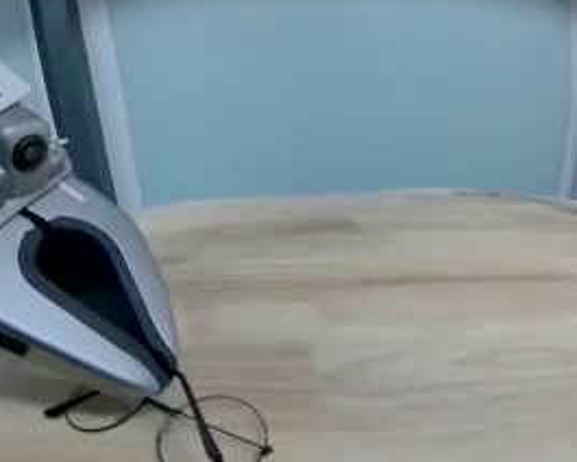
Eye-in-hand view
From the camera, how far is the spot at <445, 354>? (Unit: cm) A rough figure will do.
21 centimeters
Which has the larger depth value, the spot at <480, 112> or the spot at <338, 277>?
The spot at <480, 112>
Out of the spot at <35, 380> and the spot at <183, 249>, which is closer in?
The spot at <35, 380>
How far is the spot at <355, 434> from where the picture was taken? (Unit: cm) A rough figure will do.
15 centimeters
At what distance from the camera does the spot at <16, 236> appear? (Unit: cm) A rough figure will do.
11 centimeters
